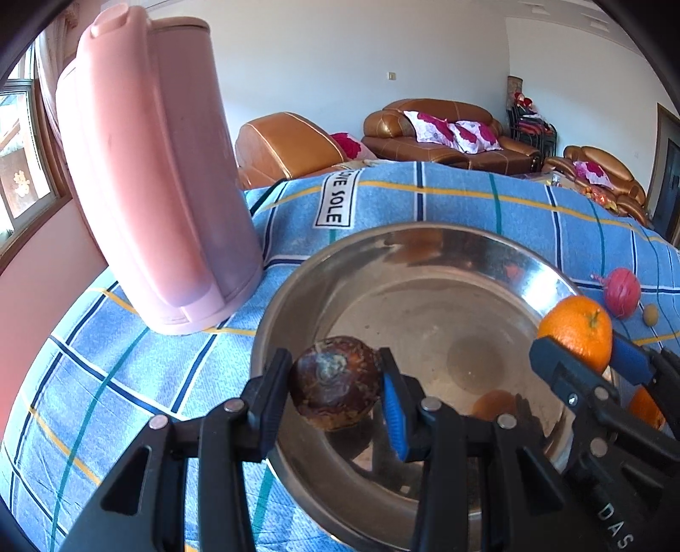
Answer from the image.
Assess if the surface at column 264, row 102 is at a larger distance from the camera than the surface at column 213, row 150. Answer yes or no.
yes
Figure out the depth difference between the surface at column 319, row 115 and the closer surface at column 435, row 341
1747 mm
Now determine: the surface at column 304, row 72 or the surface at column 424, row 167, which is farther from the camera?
the surface at column 304, row 72
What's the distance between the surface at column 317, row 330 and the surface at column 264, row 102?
2224 mm
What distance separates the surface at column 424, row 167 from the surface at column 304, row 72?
2220 mm
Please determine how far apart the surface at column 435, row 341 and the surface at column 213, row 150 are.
197 mm
